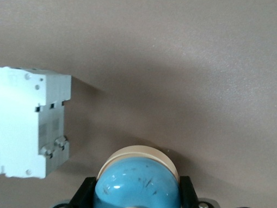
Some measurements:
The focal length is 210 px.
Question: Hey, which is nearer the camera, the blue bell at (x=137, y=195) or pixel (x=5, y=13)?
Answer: the blue bell at (x=137, y=195)

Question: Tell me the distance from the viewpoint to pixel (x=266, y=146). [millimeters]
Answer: 154 millimeters

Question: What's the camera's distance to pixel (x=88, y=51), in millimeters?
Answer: 167 millimeters

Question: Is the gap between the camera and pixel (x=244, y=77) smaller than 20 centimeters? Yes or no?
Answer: yes

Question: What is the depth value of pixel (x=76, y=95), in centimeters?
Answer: 17.3 centimeters

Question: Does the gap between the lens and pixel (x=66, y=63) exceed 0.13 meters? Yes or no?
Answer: yes

